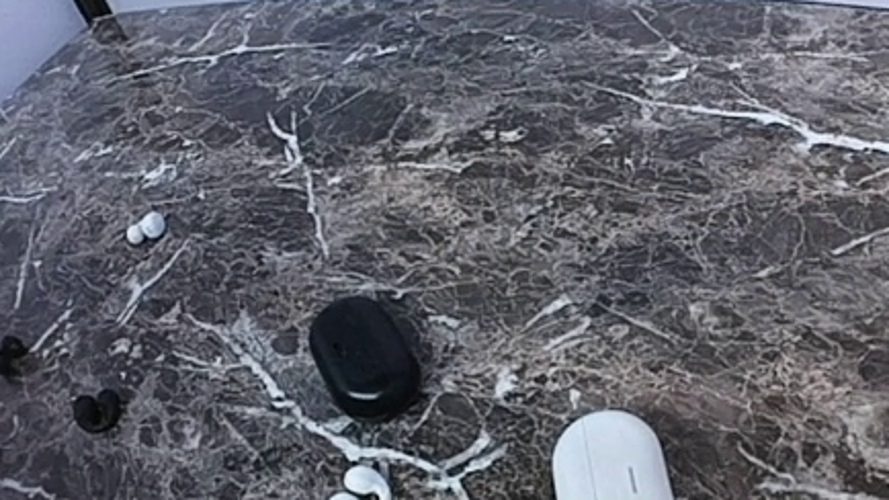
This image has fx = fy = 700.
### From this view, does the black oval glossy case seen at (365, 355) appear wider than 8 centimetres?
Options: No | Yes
No

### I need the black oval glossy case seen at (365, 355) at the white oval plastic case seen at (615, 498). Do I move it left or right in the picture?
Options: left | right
right

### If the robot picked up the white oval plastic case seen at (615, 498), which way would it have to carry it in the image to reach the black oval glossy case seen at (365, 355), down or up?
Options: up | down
up

